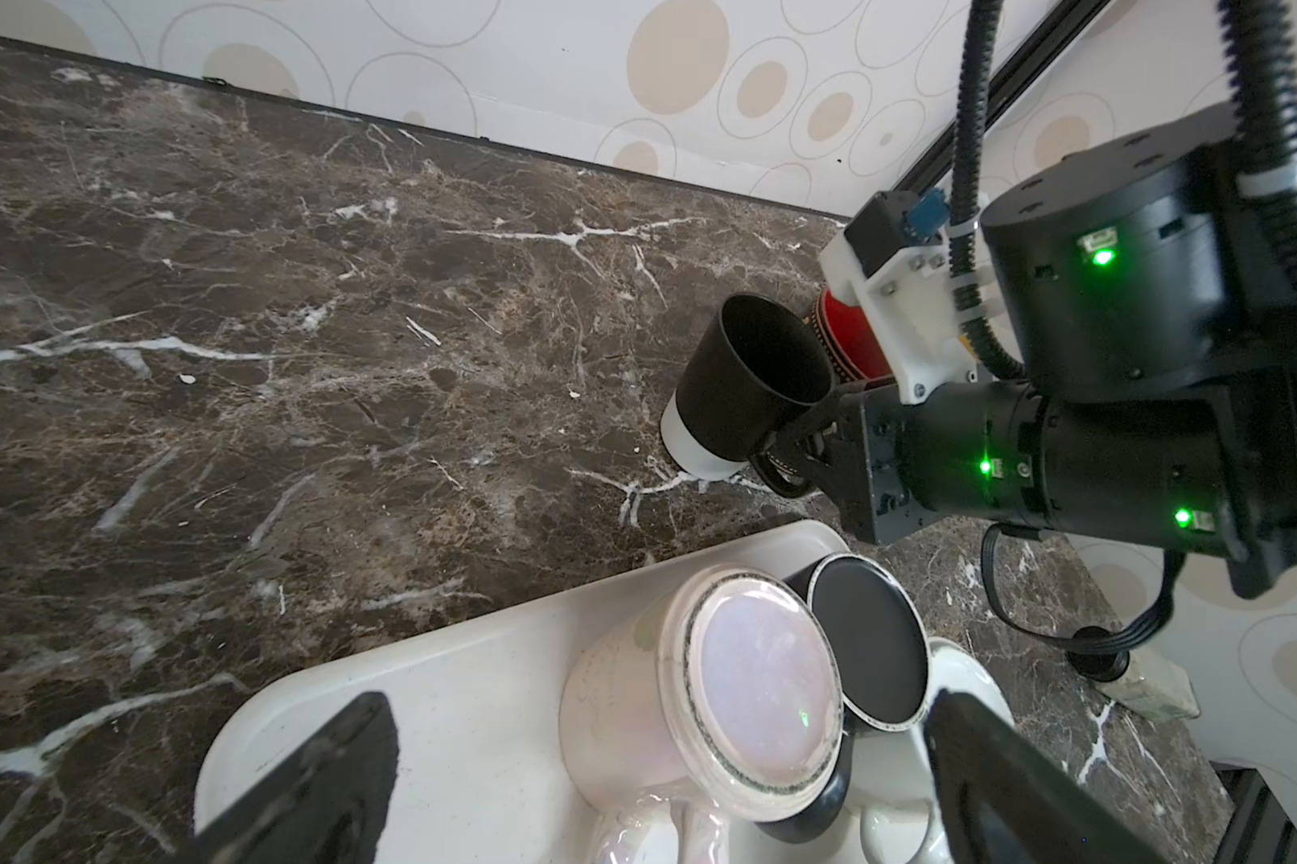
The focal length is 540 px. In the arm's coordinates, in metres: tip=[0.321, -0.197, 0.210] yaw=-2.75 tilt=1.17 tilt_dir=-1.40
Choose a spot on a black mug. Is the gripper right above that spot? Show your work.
Black mug: at (733, 386)
Spot straight below the gripper: (453, 811)
Error right in the image: about 0.103 m
Error up in the image: about 0.194 m
Image right, in the arm's axes = (cos(yaw), sin(yaw)) = (cos(-2.75), sin(-2.75)) = (-0.924, -0.382)
Image up, in the arm's axes = (-sin(yaw), cos(yaw)) = (0.382, -0.924)
Move = error right * image right + error up * image up = 0.103 * (-0.924, -0.382) + 0.194 * (0.382, -0.924) = (-0.021, -0.219) m
Goal = tip + move = (0.321, -0.197) + (-0.021, -0.219) = (0.300, -0.416) m
Distance to move = sqrt((-0.021)^2 + (-0.219)^2) = 0.220 m
Lined up (within 0.02 m)? 0.220 >= 0.02, so no
